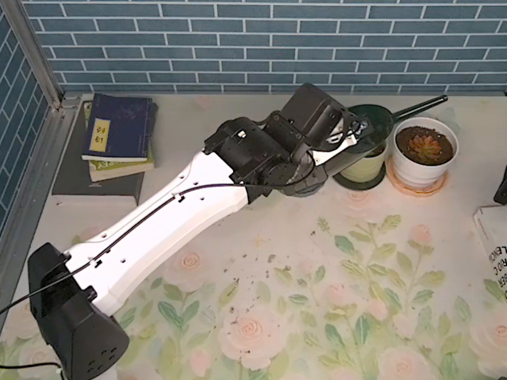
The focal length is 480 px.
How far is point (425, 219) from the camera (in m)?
1.018
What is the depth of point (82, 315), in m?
0.417
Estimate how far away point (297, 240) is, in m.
0.978
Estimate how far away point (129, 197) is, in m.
1.008
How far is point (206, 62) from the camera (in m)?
1.192
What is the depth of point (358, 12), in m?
1.082
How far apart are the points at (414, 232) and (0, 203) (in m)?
0.874
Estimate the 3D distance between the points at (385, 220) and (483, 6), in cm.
52.4
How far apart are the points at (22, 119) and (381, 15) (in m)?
0.861
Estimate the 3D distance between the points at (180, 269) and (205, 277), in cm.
5.2
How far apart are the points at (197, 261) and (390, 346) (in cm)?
38.5
